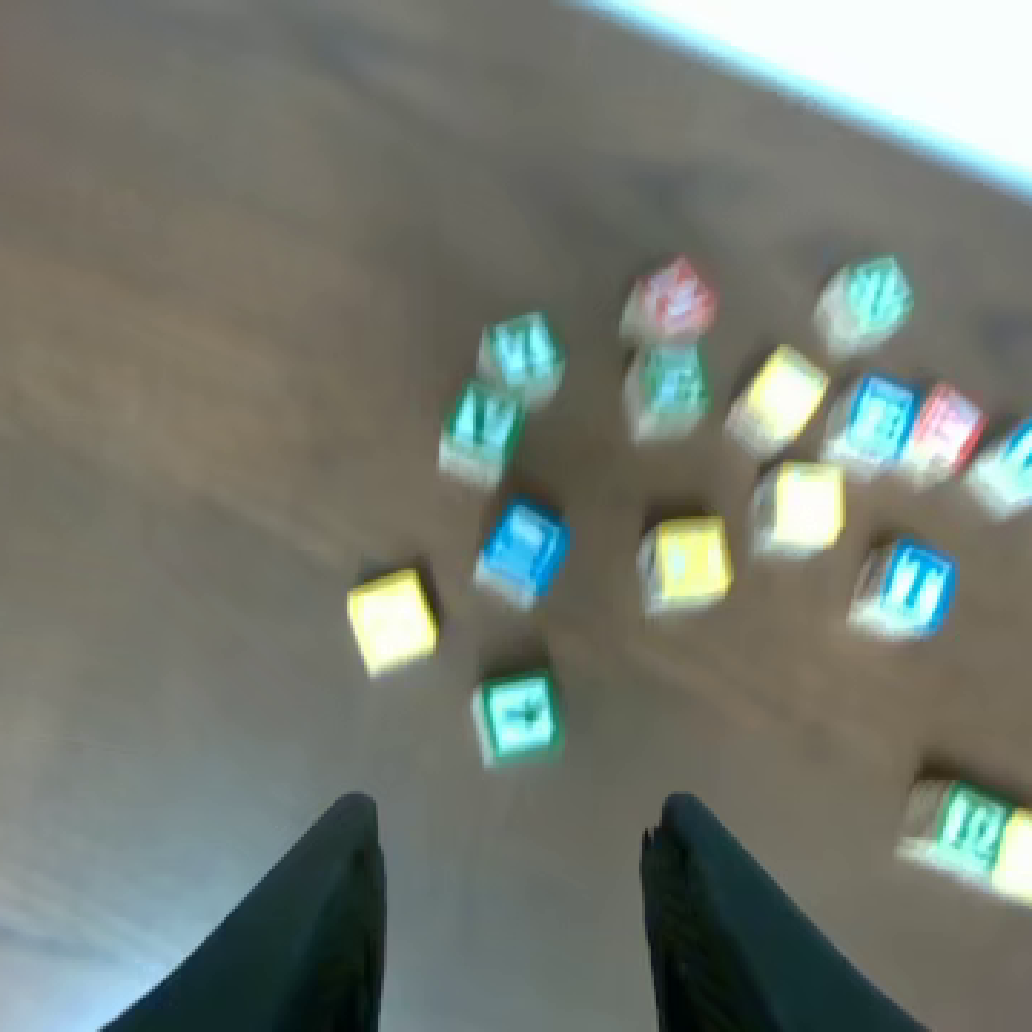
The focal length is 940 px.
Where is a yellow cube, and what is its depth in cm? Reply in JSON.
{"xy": [391, 606], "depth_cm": 38.7}
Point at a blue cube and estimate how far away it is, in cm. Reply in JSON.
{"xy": [523, 554], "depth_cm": 40.3}
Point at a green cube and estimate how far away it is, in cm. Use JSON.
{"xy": [517, 700], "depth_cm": 38.5}
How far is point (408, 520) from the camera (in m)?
0.429
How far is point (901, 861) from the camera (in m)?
0.422
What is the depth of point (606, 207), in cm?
48.7
